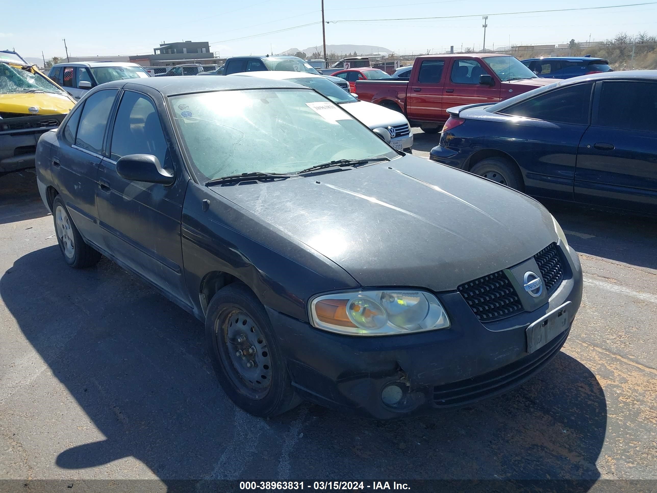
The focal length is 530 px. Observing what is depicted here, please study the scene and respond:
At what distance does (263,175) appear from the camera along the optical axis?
3180 mm

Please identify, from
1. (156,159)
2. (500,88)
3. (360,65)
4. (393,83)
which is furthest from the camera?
(360,65)

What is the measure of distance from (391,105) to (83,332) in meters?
9.66

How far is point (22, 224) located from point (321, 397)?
5790 millimetres

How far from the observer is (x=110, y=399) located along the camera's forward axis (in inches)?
122

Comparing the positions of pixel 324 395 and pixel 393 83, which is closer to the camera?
pixel 324 395

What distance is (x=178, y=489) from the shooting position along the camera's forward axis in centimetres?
240

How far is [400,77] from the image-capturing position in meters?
16.4

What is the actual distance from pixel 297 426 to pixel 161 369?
42.8 inches

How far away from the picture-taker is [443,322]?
2311mm

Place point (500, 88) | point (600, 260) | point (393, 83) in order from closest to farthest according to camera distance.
point (600, 260), point (500, 88), point (393, 83)

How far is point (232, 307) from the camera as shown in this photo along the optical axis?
9.18ft

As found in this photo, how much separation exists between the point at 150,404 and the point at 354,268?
1543mm

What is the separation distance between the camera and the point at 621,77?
534 centimetres

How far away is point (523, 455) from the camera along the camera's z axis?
2.52m

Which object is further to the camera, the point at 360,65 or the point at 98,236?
the point at 360,65

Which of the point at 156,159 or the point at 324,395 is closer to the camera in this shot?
the point at 324,395

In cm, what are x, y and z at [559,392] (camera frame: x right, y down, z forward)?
(129, 82, 298)

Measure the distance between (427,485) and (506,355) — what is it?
2.23ft

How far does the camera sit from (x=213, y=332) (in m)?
2.98

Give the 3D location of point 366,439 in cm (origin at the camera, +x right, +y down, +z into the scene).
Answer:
(19, 97, 269)

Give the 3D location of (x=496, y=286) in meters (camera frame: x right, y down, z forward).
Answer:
(0.79, 0.19, 2.48)

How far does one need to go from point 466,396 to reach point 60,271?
4152mm
